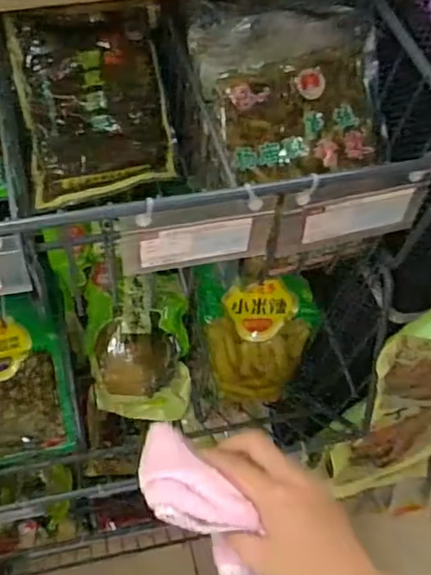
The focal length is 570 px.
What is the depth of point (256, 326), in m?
0.680
